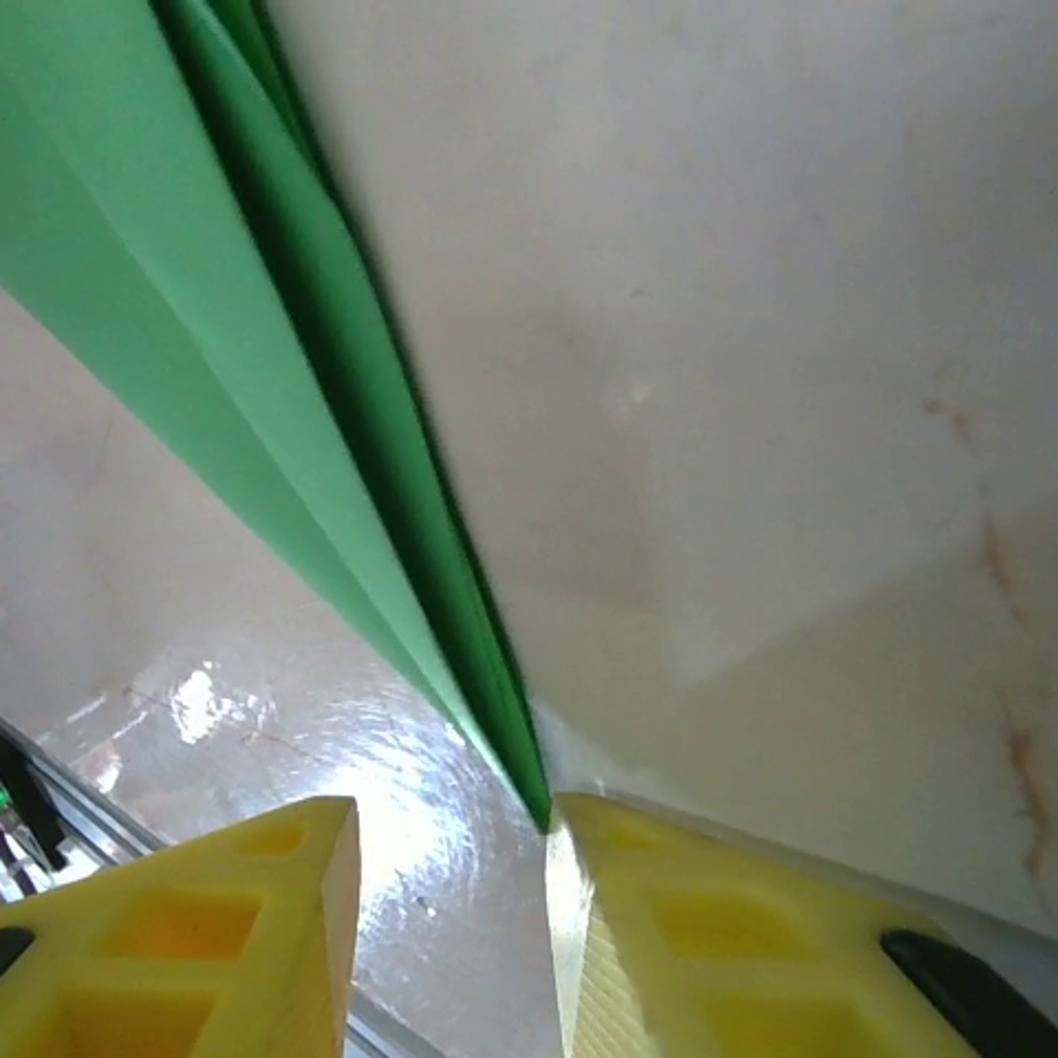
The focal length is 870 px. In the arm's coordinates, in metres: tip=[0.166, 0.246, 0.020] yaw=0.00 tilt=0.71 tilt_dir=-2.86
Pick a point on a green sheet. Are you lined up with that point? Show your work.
Green sheet: at (111, 153)
Where the gripper would land, going straight down: (500, 790)
Error right in the picture ≈ -0.053 m
Error up in the picture ≈ 0.061 m
Picture right, in the arm's axes = (cos(yaw), sin(yaw)) = (cos(0.00), sin(0.00)) = (1.000, 0.000)
Picture up, in the arm's axes = (-sin(yaw), cos(yaw)) = (0.000, 1.000)
Move = error right × picture right + error up × picture up = -0.053 × (1.000, 0.000) + 0.061 × (0.000, 1.000) = (-0.053, 0.061) m
New position = tip + move = (0.166, 0.246) + (-0.053, 0.061) = (0.113, 0.307) m
Length of the move = √((-0.053)² + 0.061²) = 0.081 m
Lined up (within 0.02 m)? 0.081 ≥ 0.02, so no
